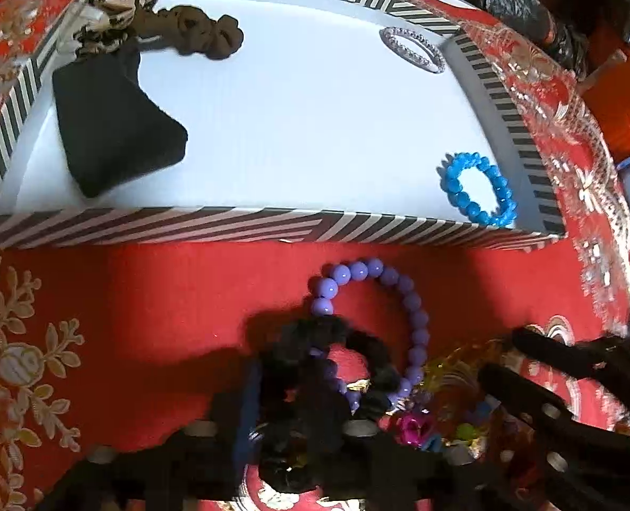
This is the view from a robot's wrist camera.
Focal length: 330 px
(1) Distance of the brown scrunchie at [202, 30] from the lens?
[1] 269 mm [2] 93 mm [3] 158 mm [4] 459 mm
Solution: [3] 158 mm
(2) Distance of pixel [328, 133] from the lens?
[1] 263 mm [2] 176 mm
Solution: [2] 176 mm
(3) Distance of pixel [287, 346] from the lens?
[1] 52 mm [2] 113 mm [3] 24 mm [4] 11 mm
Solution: [2] 113 mm
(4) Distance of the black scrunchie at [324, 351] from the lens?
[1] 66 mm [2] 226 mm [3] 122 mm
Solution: [3] 122 mm
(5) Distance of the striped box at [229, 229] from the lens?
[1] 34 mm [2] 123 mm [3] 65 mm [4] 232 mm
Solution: [2] 123 mm
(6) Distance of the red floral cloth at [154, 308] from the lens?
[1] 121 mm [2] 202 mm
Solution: [1] 121 mm
